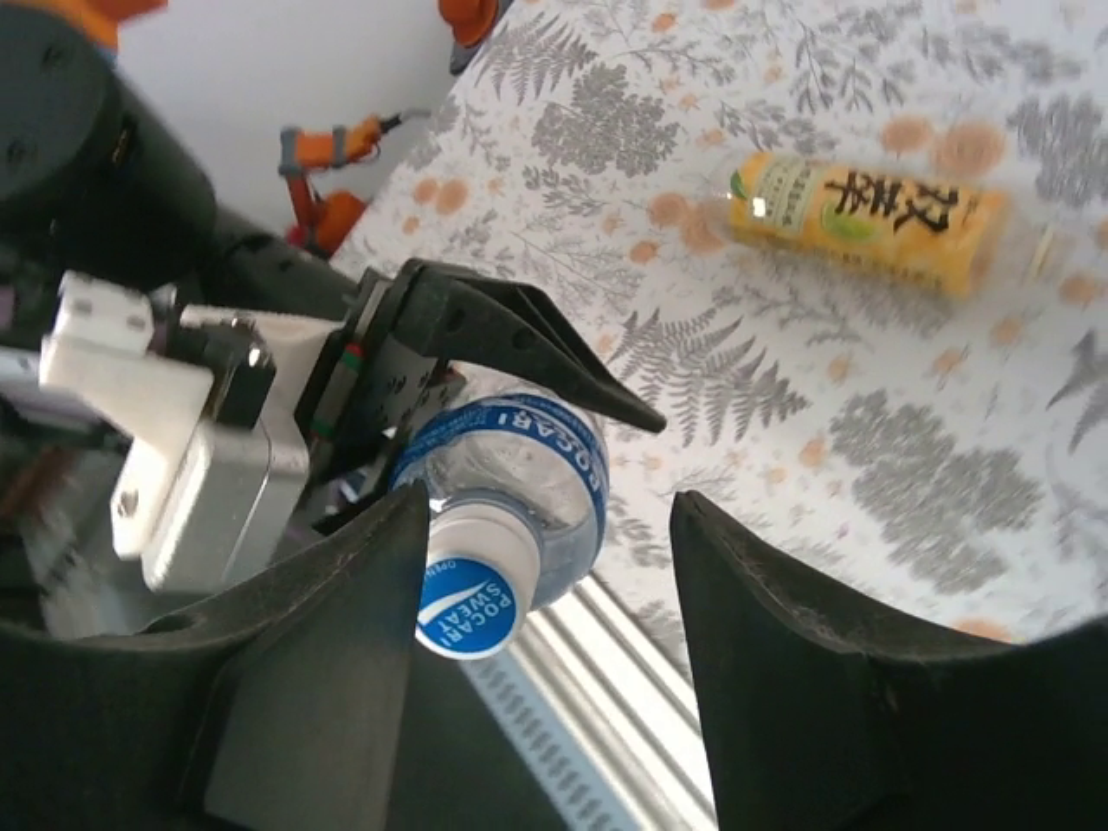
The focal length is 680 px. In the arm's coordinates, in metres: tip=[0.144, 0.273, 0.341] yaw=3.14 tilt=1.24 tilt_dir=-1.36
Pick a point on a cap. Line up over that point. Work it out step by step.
Cap: at (471, 598)
Spot straight below the gripper: (836, 584)
Offset right in the picture ~ -0.020 m
Offset up in the picture ~ -0.021 m
Picture right, in the arm's axes = (cos(yaw), sin(yaw)) = (cos(3.14), sin(3.14)) = (-1.000, 0.002)
Picture up, in the arm's axes = (-sin(yaw), cos(yaw)) = (-0.002, -1.000)
Move = offset right * picture right + offset up * picture up = -0.020 * (-1.000, 0.002) + (-0.021) * (-0.002, -1.000) = (0.020, 0.021) m
Target = tip + move = (0.144, 0.273) + (0.020, 0.021) = (0.164, 0.294) m
Length of the move = sqrt(0.020**2 + 0.021**2) = 0.029 m
Lined up before moving (within 0.02 m)? 0.029 >= 0.02, so no
